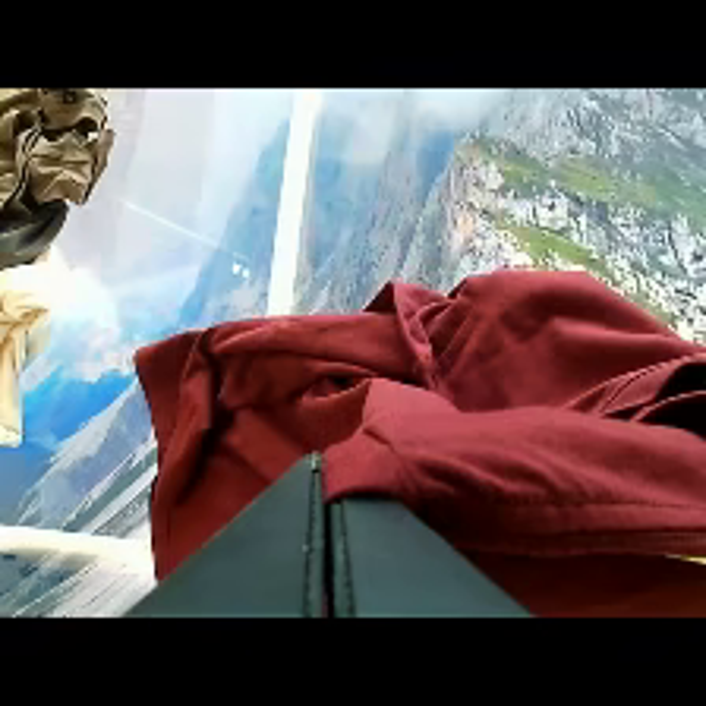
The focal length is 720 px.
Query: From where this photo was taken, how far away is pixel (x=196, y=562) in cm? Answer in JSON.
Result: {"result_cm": 11.0}
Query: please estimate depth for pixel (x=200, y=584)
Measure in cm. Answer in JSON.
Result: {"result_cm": 10.3}
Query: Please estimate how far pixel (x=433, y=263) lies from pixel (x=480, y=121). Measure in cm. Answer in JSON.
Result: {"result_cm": 11.3}
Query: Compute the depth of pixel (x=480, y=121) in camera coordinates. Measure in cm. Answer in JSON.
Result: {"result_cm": 54.5}
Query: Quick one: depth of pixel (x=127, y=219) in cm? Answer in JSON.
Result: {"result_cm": 86.8}
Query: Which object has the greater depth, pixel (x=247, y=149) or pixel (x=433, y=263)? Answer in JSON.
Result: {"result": "pixel (x=247, y=149)"}
